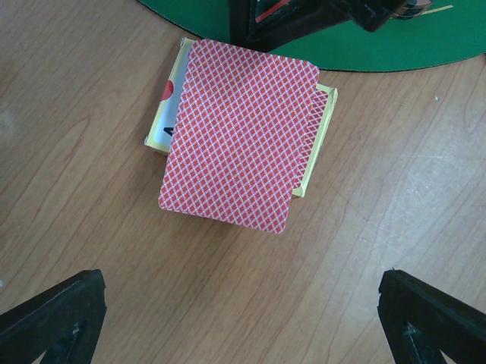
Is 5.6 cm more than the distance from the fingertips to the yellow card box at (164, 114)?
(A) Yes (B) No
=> B
